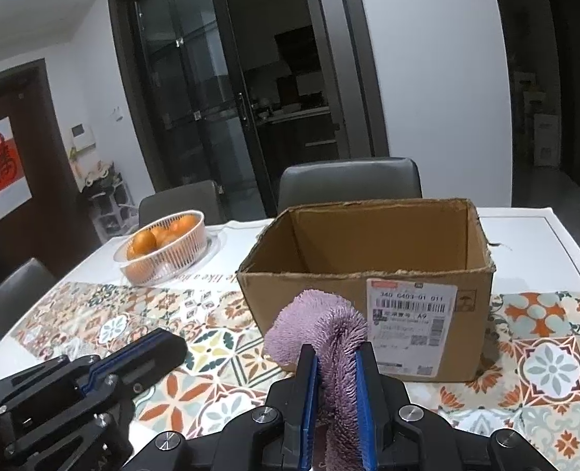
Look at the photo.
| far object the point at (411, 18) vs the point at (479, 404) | the point at (411, 18) |
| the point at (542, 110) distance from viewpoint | 244.7 cm |
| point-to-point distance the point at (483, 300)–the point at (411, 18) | 133.5 cm |
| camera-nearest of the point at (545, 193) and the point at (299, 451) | the point at (299, 451) |
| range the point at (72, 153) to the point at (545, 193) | 378.2 cm |
